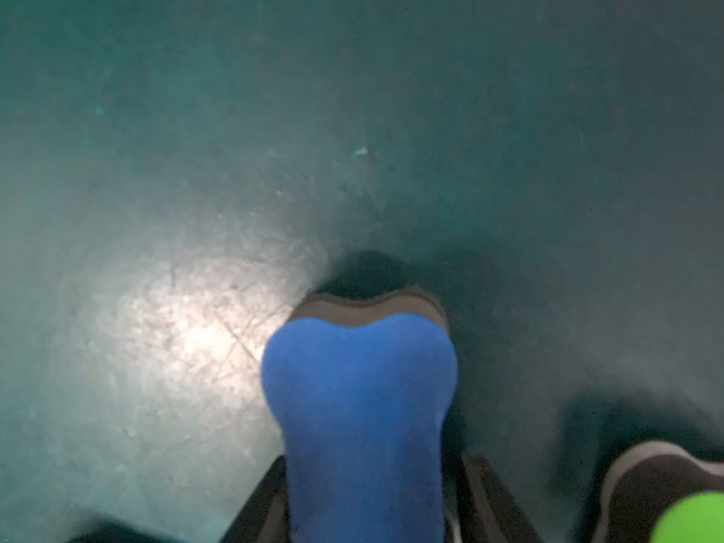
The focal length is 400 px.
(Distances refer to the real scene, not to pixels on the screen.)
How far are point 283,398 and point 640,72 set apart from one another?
97mm

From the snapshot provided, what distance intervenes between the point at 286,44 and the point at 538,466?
0.11 metres

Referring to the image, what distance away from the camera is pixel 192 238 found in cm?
9.5

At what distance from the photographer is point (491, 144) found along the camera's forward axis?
88mm

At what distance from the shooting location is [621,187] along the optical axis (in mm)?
89

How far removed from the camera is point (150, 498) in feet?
0.35

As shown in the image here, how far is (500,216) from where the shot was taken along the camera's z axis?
0.09 m

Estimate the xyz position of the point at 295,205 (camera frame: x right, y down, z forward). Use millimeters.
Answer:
(-15, -14, 92)

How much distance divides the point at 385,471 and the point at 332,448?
0.01 metres

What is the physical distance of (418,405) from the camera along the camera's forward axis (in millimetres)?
77

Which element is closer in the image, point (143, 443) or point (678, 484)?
point (678, 484)

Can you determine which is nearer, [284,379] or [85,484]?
[284,379]

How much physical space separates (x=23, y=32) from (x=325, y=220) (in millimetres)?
77

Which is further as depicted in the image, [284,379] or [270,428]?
[270,428]

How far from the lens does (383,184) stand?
0.09 m

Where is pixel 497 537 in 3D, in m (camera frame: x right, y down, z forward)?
(0.023, 0.043, 0.071)

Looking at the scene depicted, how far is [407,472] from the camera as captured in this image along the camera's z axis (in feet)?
0.25

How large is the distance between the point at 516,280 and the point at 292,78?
0.07 m

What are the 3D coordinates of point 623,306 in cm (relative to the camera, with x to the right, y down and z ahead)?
(6.1, 0.7, 9.4)

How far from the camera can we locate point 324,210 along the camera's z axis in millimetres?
92

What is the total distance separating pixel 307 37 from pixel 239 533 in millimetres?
91
